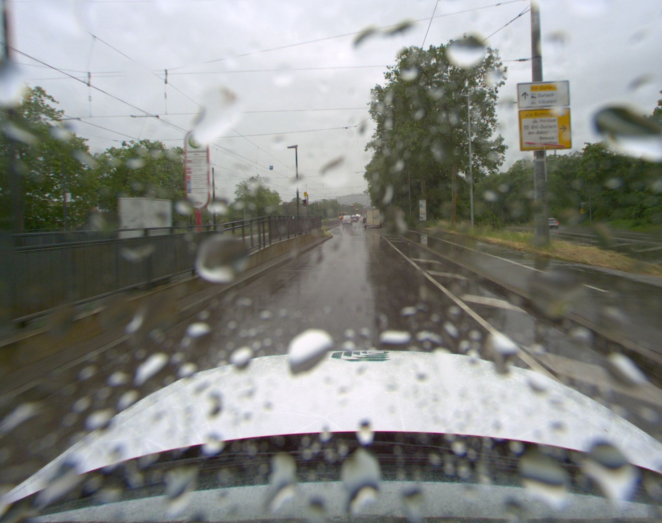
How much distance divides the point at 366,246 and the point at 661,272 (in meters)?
40.0

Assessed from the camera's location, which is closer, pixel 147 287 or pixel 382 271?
pixel 147 287

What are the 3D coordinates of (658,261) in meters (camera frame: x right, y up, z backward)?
(10.64, -0.01, -10.72)

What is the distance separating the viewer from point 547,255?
11.8 m

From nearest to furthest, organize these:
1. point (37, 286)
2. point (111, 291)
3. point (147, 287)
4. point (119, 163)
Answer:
point (37, 286)
point (111, 291)
point (147, 287)
point (119, 163)

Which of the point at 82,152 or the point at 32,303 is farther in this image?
the point at 82,152

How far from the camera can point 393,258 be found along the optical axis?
39.1m

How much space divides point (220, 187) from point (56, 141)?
32.4 m

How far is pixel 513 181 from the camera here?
13480mm

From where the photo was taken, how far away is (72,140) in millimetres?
34013

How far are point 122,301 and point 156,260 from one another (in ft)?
3.69

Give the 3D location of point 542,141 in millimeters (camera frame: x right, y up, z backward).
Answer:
(8151, 4541, -12510)

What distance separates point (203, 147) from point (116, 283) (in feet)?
13.1

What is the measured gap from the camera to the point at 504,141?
13.3 metres

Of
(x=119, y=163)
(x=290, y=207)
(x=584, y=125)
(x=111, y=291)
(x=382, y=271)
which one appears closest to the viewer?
(x=111, y=291)

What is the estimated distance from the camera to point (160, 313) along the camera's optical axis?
17.9 ft

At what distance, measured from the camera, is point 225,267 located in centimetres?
826

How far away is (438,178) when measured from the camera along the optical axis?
4554 cm

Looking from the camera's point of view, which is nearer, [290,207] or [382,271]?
[382,271]

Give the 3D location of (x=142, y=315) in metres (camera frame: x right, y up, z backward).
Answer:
(-2.68, -0.74, -5.41)

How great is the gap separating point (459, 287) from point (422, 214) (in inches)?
1267

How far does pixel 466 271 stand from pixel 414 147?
16263 mm

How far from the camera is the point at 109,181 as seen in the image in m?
41.5
